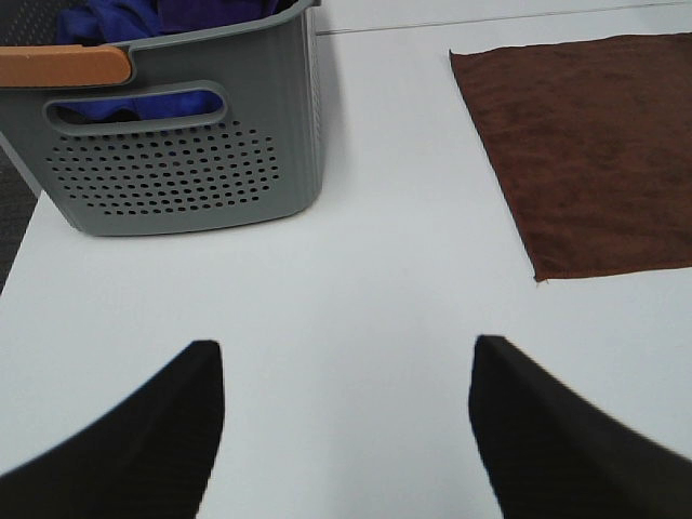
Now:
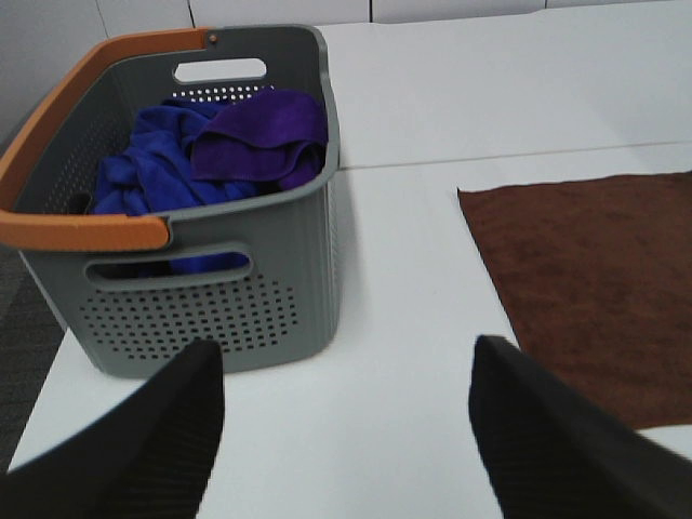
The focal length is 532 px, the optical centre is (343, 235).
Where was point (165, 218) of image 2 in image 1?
[126, 48]
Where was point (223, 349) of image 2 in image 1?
[202, 205]
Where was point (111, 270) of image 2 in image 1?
[76, 117]
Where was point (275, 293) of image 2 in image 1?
[253, 143]
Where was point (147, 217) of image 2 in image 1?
[105, 47]
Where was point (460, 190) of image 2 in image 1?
[452, 53]
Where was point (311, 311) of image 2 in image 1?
[293, 165]
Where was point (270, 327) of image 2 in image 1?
[250, 181]
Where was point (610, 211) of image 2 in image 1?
[608, 71]
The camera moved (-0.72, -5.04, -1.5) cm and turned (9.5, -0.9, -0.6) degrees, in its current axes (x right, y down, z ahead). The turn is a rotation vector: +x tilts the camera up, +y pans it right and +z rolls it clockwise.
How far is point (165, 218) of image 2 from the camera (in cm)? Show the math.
Match in image 1: (126, 48)
Lens distortion: small
Without the rotation = (126, 48) rotated by (-9.5, 0.9, 0.6) degrees = (146, 141)
Shift in y = 141 - 218 = -77 px
Pixels from centre = 141 - 235 = -94 px
Depth = (focal length * move down - pixels from centre * move ahead) / shift = (532 * (-5.04) - (-94) * (-1.5)) / (-77) = (-2681.28 - 141) / (-77) = -2822.28 / (-77) = 36.7 cm
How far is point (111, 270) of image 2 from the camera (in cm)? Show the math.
Match in image 1: (76, 117)
Lens distortion: small
Without the rotation = (76, 117) rotated by (-9.5, 0.9, 0.6) degrees = (93, 205)
Shift in y = 205 - 270 = -65 px
Pixels from centre = 205 - 235 = -30 px
Depth = (focal length * move down - pixels from centre * move ahead) / shift = (532 * (-5.04) - (-30) * (-1.5)) / (-65) = (-2681.28 - 45) / (-65) = -2726.28 / (-65) = 41.9 cm
